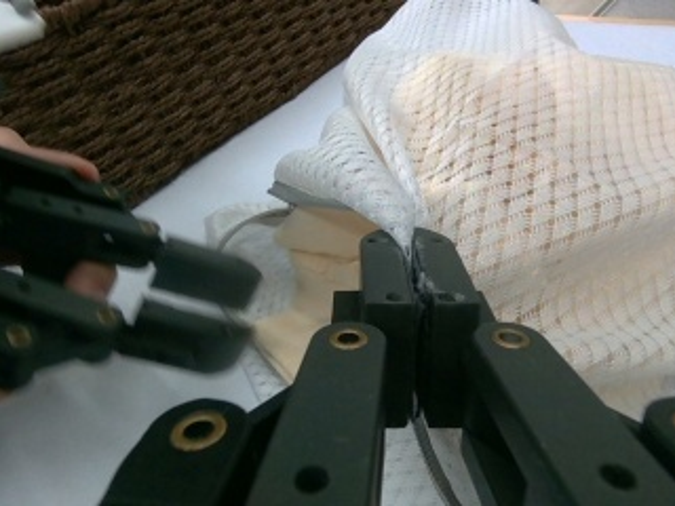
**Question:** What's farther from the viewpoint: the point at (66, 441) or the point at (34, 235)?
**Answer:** the point at (66, 441)

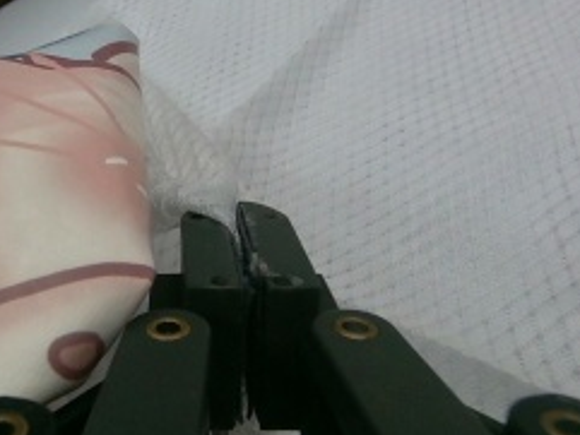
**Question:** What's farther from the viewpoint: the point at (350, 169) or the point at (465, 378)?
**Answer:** the point at (350, 169)

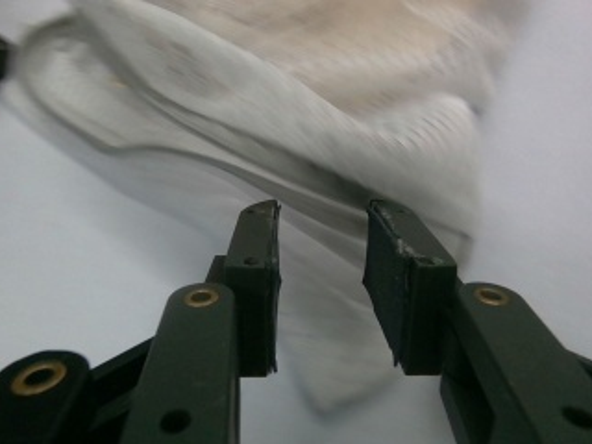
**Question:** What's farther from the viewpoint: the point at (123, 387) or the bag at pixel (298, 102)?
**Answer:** the bag at pixel (298, 102)

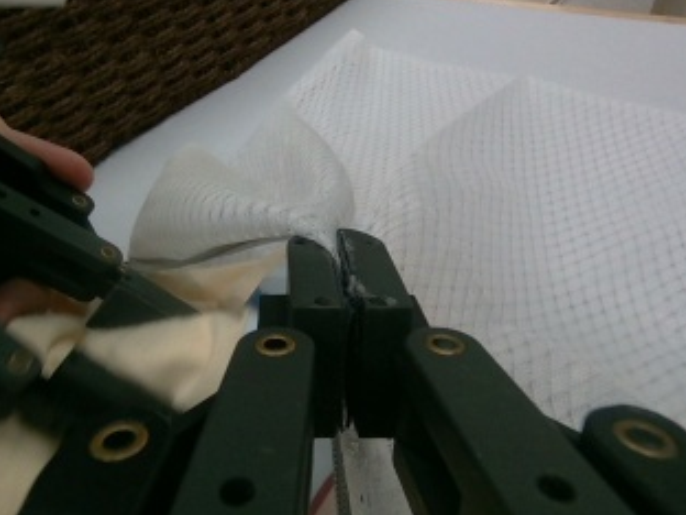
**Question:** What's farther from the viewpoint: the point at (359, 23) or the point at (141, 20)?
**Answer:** the point at (359, 23)

